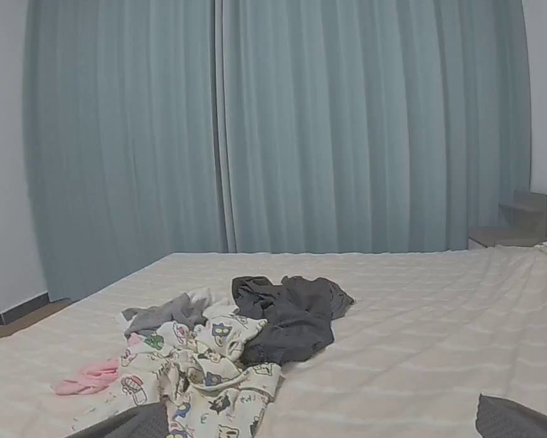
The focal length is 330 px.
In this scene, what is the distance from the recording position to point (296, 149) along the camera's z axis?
5.802ft

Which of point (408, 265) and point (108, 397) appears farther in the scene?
point (408, 265)

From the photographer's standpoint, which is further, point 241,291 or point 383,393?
point 241,291

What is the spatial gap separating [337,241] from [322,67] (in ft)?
3.115

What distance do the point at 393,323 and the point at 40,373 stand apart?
0.873m

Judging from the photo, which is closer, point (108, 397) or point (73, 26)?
point (108, 397)

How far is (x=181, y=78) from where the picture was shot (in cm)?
184.2

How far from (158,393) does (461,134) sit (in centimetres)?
179.1

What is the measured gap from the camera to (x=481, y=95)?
5.026ft

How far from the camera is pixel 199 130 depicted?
1.862 meters

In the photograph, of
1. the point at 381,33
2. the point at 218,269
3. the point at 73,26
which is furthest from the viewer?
the point at 73,26

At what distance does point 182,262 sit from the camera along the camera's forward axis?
61.90 inches

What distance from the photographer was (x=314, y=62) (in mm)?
1679

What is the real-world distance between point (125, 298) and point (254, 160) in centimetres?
101.8

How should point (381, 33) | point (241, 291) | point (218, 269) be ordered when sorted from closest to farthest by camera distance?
1. point (241, 291)
2. point (218, 269)
3. point (381, 33)

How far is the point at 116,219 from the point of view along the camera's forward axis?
2.096m

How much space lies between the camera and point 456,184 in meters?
1.643

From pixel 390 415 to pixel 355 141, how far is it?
146.3 centimetres

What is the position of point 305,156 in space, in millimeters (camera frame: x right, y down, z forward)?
(172, -340, 1766)

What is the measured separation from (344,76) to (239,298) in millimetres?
1296

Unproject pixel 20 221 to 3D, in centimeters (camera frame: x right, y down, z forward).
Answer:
(-187.6, -0.8, 214.2)

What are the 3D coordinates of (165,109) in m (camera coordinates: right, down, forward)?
(-0.644, -0.646, 1.893)

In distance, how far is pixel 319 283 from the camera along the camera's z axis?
2.868ft
